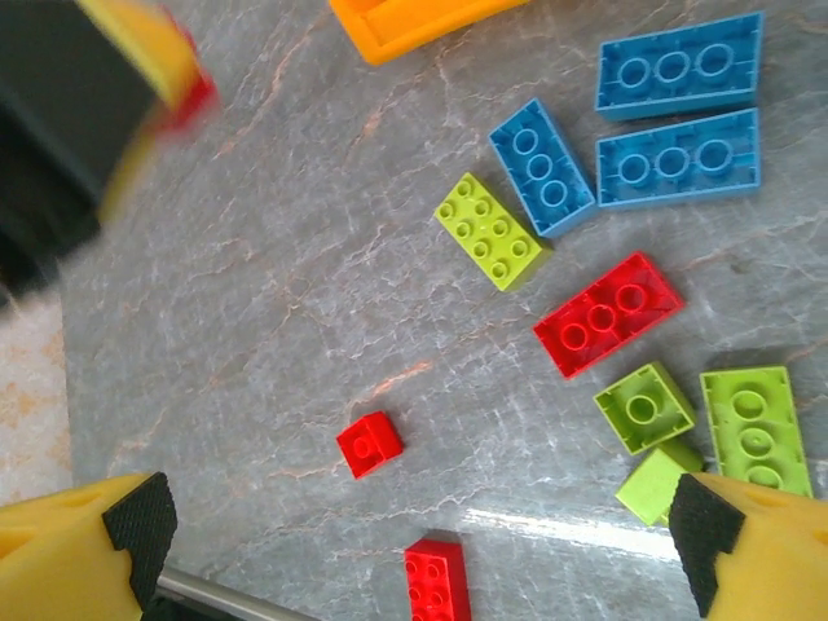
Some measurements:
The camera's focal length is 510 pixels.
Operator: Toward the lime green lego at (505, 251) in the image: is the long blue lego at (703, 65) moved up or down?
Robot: down
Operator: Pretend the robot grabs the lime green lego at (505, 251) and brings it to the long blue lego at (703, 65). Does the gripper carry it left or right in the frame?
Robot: right
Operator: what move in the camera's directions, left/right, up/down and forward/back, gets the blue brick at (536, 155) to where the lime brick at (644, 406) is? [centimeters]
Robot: 4.6 cm right, 12.3 cm down, 2.0 cm back
